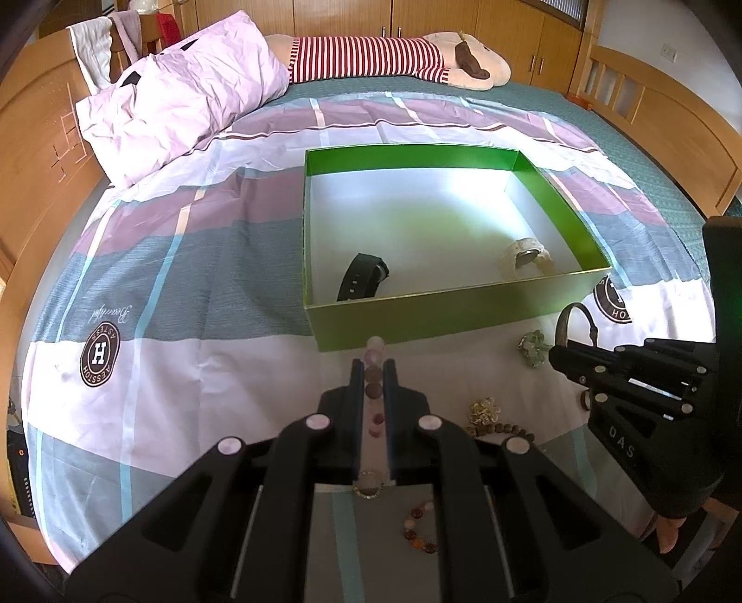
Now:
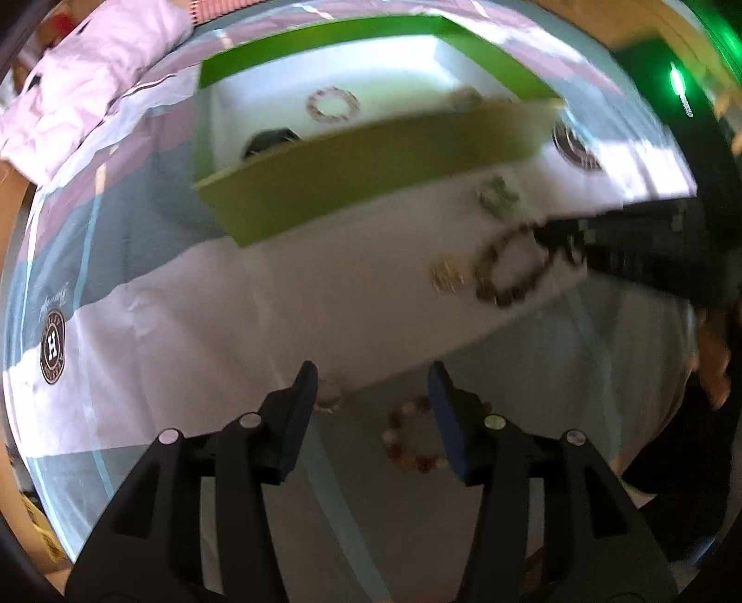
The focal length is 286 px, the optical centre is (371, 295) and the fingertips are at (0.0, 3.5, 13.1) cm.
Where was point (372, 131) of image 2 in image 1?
[450, 293]
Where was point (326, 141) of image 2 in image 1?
[414, 297]
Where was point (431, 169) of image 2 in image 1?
[488, 319]
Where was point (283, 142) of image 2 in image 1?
[376, 270]
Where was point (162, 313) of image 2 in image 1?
[233, 381]
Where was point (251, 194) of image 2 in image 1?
[348, 322]
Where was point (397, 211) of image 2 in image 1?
[454, 351]
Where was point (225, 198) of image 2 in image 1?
[323, 318]
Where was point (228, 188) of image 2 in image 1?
[329, 312]
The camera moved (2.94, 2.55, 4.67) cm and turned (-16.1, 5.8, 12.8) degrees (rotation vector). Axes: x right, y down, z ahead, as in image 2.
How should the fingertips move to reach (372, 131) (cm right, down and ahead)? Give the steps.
In image 1: (450, 293)
Lens distortion: too large to triangulate
Depth by eye ≈ 13.4 cm
Right of the camera ≈ 0.1 cm
Down from the camera ≈ -8.7 cm
From the fingertips = (right, down, depth) - fingertips = (0.1, -8.7, 13.4) - (0.0, 3.5, 13.1) = (0.1, -12.2, 0.3) cm
Between the fingers? no
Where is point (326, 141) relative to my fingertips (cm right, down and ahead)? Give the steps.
In image 1: (414, 297)
Lens distortion: too large to triangulate
Depth by eye ≈ 12.9 cm
Right of the camera ≈ -2.3 cm
Down from the camera ≈ -7.8 cm
From the fingertips = (right, down, depth) - fingertips = (-2.3, -7.8, 12.9) - (0.0, 3.5, 13.1) = (-2.3, -11.3, -0.2) cm
Between the fingers? no
